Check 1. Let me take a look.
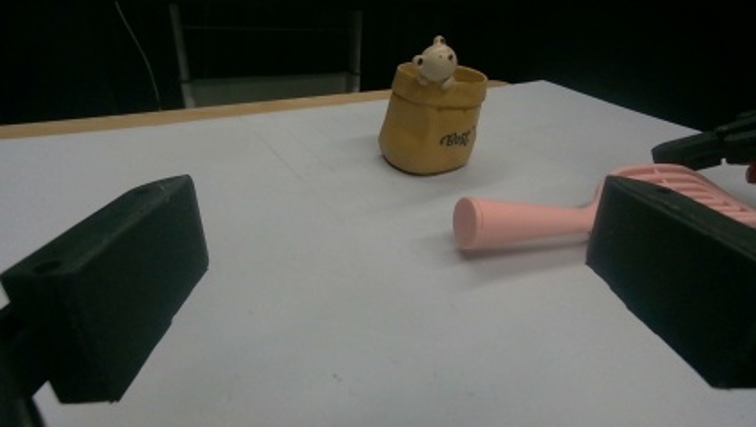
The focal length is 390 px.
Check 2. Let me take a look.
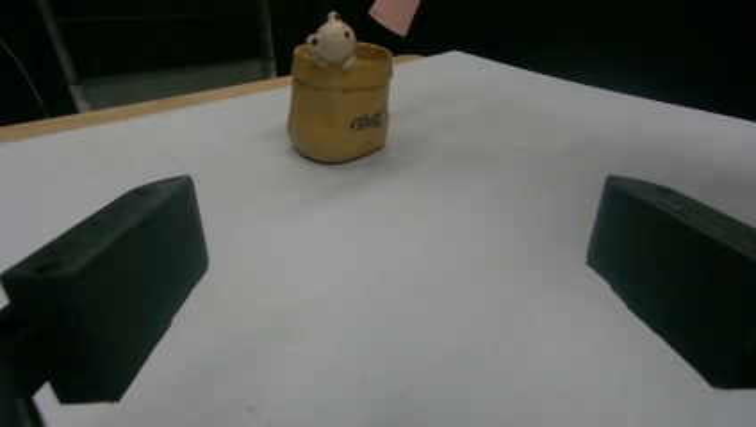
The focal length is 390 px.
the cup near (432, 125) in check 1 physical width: 7.5 cm
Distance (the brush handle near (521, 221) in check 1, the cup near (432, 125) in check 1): 11.1 cm
